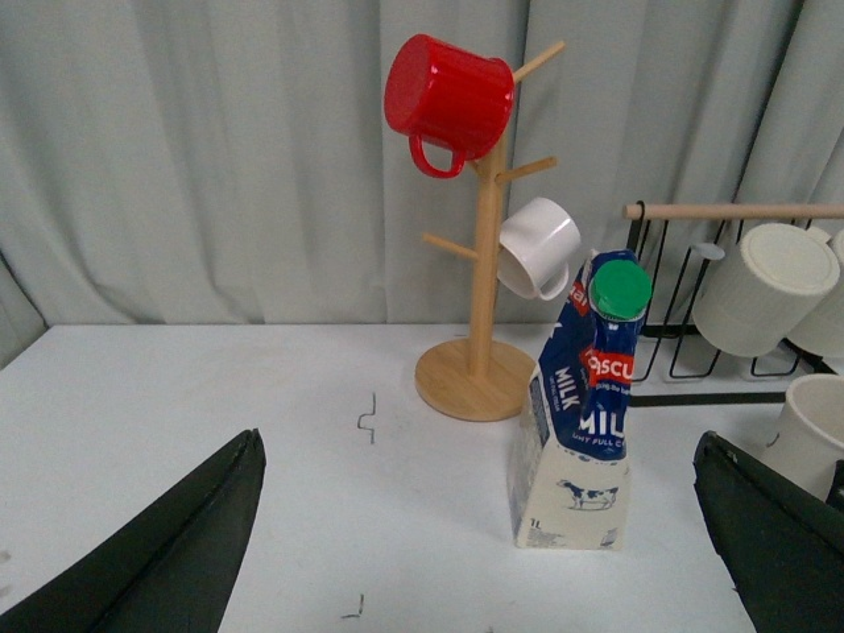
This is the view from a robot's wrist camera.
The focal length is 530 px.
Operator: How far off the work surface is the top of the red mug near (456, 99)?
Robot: 30.1 cm
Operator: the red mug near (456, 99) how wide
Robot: 9.0 cm
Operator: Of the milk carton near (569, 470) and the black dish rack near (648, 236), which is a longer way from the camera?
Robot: The black dish rack
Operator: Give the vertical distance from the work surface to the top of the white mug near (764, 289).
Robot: 16.4 cm
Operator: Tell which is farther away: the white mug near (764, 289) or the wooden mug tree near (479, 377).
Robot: The wooden mug tree
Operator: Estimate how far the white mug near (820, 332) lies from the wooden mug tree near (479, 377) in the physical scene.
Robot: 30.4 cm
